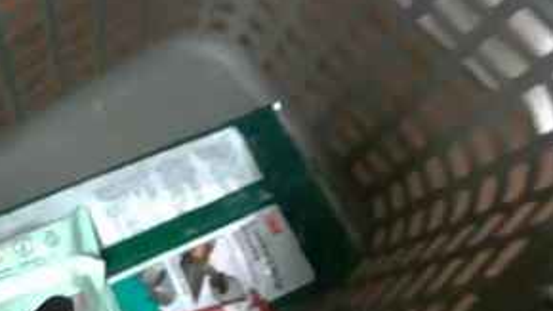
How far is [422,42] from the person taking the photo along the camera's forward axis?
0.373 metres

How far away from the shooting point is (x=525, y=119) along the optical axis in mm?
344

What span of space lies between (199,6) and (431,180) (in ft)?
0.698

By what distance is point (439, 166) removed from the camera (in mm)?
409

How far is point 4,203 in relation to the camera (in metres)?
0.412

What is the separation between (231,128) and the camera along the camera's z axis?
0.479m

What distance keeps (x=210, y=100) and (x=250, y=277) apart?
143 mm

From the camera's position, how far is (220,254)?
1.429ft

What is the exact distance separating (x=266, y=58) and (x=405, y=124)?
12.8 cm

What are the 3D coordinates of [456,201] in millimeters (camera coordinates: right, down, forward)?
(106, 27, 386)

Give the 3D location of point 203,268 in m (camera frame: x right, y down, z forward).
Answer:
(-0.051, 0.077, 0.428)

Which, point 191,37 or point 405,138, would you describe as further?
point 191,37

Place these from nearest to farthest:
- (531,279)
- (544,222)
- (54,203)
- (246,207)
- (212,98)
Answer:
(531,279) → (544,222) → (54,203) → (246,207) → (212,98)

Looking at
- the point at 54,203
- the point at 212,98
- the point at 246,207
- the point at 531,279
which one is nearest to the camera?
the point at 531,279

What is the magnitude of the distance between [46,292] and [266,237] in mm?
157

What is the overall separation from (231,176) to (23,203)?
0.490 feet

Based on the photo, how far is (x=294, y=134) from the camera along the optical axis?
493 millimetres

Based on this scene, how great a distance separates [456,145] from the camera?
0.392m

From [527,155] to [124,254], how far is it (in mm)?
254

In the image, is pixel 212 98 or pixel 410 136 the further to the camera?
pixel 212 98

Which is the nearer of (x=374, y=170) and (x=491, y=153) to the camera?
(x=491, y=153)

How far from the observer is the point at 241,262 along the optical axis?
43.9cm

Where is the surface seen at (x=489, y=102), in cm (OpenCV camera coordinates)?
(11.8, -3.0, 36.1)
